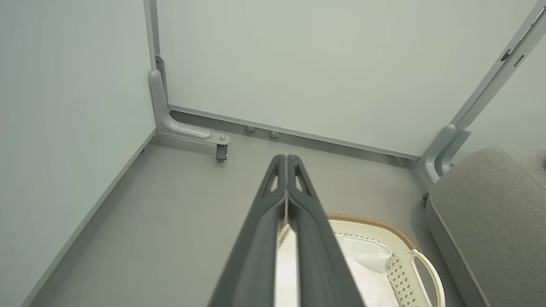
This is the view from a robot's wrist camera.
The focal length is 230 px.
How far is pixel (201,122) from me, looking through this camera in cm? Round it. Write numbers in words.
Ninety-three centimetres

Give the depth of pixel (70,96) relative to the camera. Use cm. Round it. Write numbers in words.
Thirty-eight centimetres

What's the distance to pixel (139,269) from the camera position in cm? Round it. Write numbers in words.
Fifty centimetres

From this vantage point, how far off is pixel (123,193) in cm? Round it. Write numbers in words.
Sixty-four centimetres

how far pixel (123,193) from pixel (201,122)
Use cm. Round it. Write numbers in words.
Forty centimetres

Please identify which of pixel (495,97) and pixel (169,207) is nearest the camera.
Pixel (169,207)

